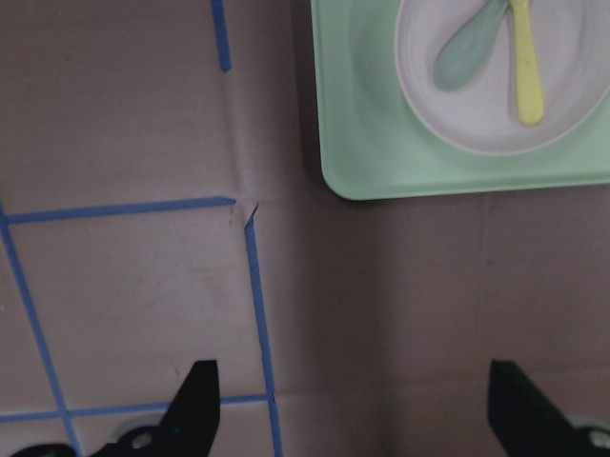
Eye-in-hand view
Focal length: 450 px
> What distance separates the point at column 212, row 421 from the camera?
12.8 cm
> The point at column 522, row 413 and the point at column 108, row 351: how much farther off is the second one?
37.5 cm
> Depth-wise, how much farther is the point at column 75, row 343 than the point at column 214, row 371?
35.3 cm
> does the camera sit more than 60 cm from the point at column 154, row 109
no
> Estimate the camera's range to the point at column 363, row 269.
47.3 cm
